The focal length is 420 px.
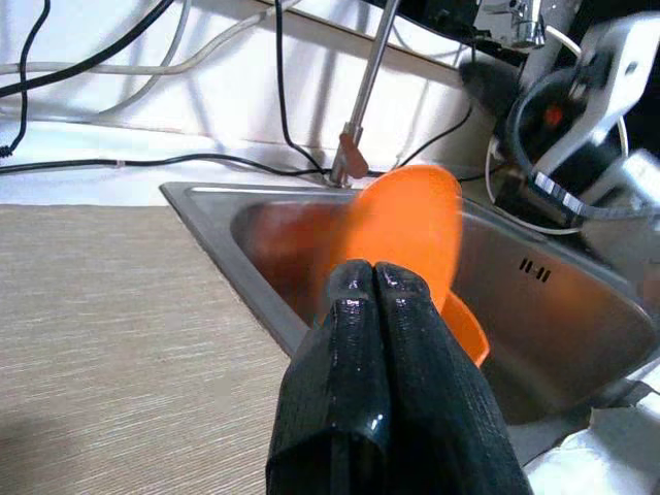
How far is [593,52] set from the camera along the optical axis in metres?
0.226

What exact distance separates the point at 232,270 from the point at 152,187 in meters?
0.174

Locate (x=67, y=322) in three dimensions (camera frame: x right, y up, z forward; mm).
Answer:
(-143, -40, 222)

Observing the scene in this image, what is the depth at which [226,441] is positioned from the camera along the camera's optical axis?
18.2cm

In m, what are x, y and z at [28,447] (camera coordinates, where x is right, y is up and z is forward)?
(-0.117, -0.077, 0.160)

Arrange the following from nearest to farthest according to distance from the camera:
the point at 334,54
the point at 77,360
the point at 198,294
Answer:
the point at 77,360
the point at 198,294
the point at 334,54

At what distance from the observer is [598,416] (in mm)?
273

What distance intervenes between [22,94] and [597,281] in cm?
69.4

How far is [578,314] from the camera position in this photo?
0.582 metres

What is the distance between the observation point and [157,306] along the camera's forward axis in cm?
25.5

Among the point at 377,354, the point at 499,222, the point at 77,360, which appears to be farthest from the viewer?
the point at 499,222

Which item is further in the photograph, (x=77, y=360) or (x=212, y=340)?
(x=212, y=340)

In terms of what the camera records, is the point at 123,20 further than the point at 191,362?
Yes

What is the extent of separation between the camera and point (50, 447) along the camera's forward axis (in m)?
0.162

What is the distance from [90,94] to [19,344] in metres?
0.325

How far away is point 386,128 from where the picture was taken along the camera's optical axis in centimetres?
70.1

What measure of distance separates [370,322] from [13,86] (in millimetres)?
411

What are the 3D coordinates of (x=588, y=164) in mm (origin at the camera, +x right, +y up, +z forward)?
(153, 50, 249)

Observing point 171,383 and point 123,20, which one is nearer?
point 171,383

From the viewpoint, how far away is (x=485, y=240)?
67.5cm

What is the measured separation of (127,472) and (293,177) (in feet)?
1.556

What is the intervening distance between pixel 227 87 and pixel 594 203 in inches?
16.73

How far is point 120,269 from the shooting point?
283 millimetres
